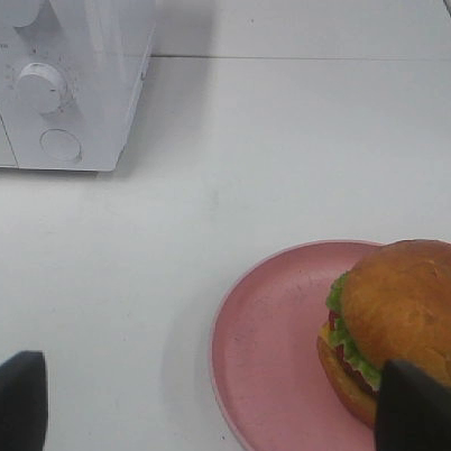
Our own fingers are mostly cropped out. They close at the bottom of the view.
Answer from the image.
Relative to the gripper, how far over to the left or right is the microwave seen at [6, 79]? Measure in centimetres. Roughly is fine. Reply in plain English.
Answer:
17 cm to the left to line up with the microwave seen at [6, 79].
How far must the arm move sideways so the gripper is aligned with the burger seen at [426, 314]? Measure in centimetres. Roughly is fine. Reply in plain English.
Answer:
11 cm to the right to line up with the burger seen at [426, 314].
Would the gripper have to move left or right to meet the pink plate seen at [269, 382]? Tell me briefly.
Answer:
It's right for the pink plate seen at [269, 382].
Would moving the gripper 20 cm in its pointing direction leave it still before the microwave seen at [6, 79]? Answer yes or no.
Answer:
yes
